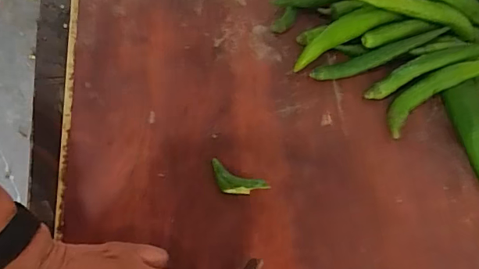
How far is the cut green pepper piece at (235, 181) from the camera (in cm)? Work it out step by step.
Endpoints: (210, 161), (269, 188)
Actual size ≈ 5.7 cm
Size in pixels = √((269 - 210)² + (188 - 161)²) = 65 px
Focal length ≈ 440 px
Distance = focal length · actual size / size in pixels = 440 · 5.7 / 65 = 38.6 cm
